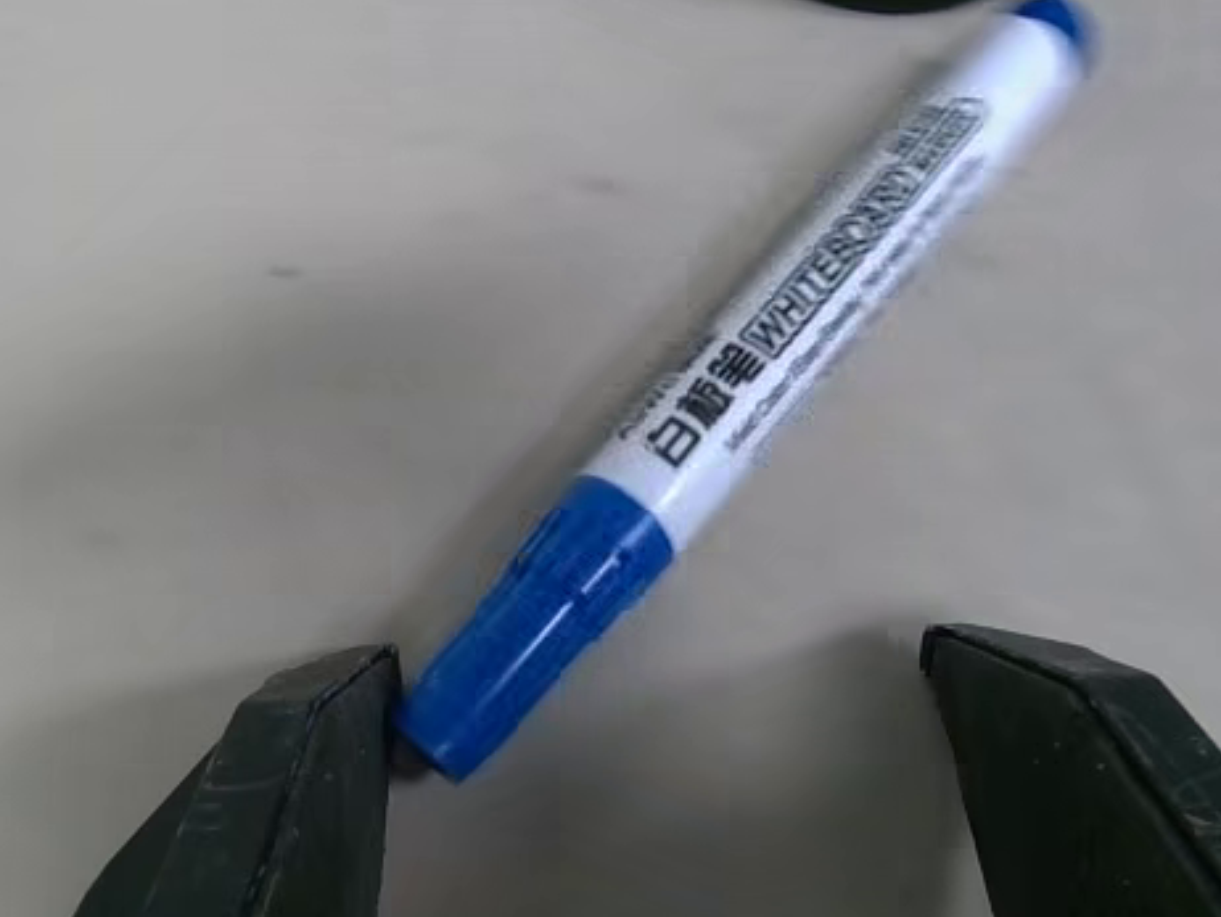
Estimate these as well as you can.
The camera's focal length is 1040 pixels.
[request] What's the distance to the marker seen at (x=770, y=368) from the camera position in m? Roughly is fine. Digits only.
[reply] 0.11
